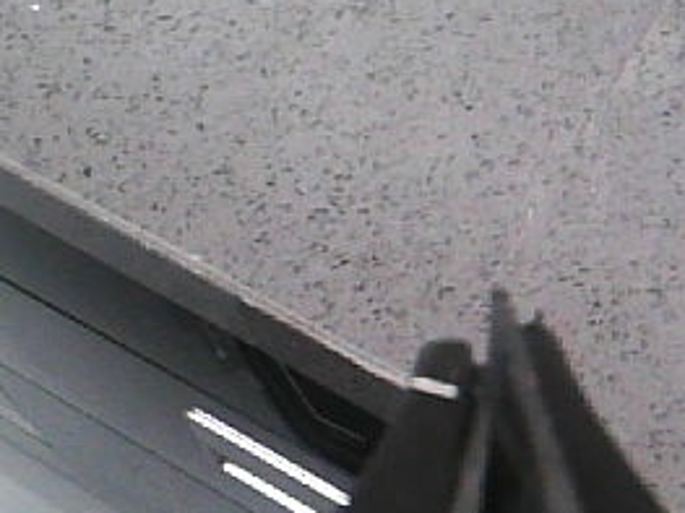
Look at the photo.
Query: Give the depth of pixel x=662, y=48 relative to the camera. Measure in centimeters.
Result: 38.7 centimeters
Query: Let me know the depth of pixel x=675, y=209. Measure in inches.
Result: 14.2 inches
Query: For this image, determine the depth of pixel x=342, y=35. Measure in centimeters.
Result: 40.3 centimeters
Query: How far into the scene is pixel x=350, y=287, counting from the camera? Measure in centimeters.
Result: 36.1 centimeters
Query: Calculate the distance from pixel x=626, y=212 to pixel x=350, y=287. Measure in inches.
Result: 3.2 inches
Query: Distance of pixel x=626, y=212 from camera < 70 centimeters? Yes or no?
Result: Yes
